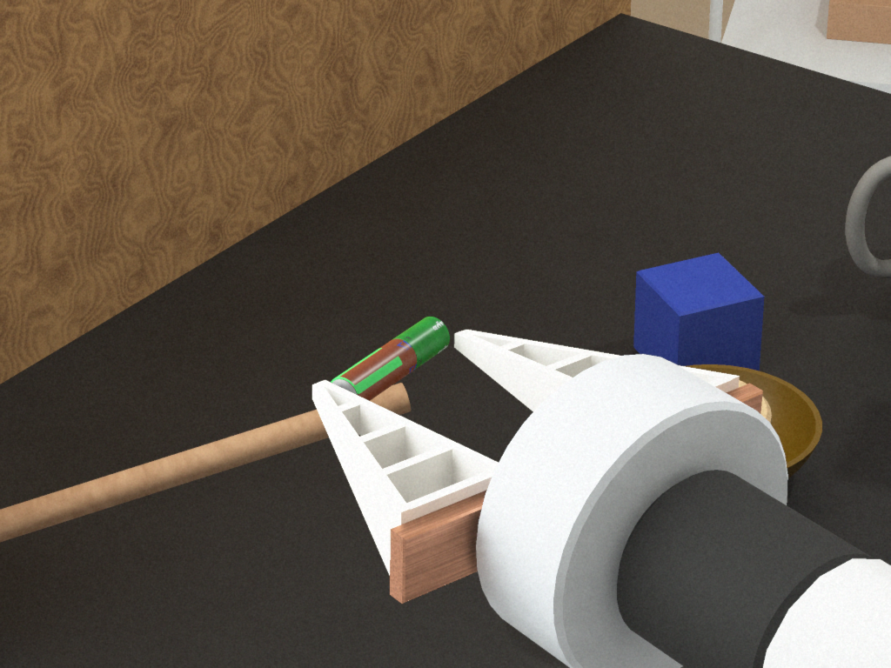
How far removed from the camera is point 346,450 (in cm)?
66.9

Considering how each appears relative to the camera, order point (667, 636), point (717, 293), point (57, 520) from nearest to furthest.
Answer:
point (667, 636) < point (57, 520) < point (717, 293)

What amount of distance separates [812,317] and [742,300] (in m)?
0.090

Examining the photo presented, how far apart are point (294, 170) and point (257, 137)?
0.045 metres

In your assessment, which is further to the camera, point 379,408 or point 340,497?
point 340,497

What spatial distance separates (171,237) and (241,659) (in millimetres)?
340

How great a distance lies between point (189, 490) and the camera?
1249mm

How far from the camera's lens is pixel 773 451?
64.3 centimetres

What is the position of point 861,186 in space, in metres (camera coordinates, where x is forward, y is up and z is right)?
(1.341, 0.077, 0.217)

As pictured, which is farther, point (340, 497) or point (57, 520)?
point (340, 497)

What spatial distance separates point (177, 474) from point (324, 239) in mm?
471

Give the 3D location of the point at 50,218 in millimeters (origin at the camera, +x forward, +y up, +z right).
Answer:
(1323, 59, -203)

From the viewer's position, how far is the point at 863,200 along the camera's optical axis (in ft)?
4.405

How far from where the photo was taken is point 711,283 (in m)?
1.319

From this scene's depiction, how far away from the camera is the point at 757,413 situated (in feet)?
2.080

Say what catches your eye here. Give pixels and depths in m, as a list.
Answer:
- battery (395,359): 0.708 m

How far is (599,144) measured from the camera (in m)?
1.556

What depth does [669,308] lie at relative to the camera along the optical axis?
130.3cm
